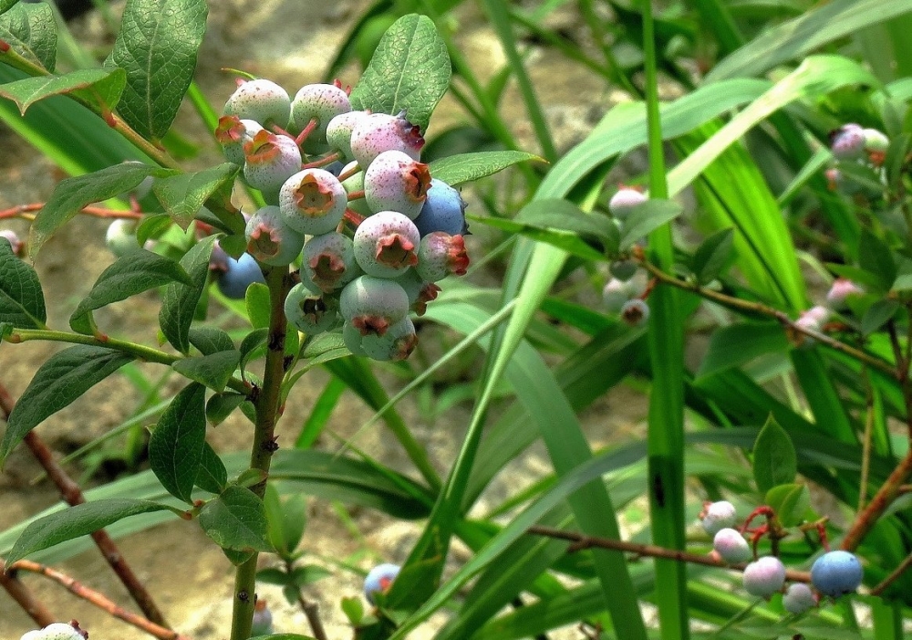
Is the cluster of blueberries at column 341, row 214 more than 3 centimeters wide, edge to edge? Return a boolean.
True
From where this photo was taken, how far away is the green leaf at column 85, row 196?
From the look of it, the green leaf at column 85, row 196 is 27.9 centimeters from the camera.
Range to the cluster of blueberries at column 341, row 214?
The depth of the cluster of blueberries at column 341, row 214 is 27.7 centimeters.
Estimate how far from the lens the blueberry at column 442, row 211 is.
Along the camera's viewing axis, the blueberry at column 442, row 211 is 28.3 centimeters out.
What is the direct line distance between the green leaf at column 85, row 196 and the unripe pale green blueberry at column 384, row 137?
The real-world distance between the green leaf at column 85, row 196 and the unripe pale green blueberry at column 384, row 137 is approximately 5.7 centimeters.
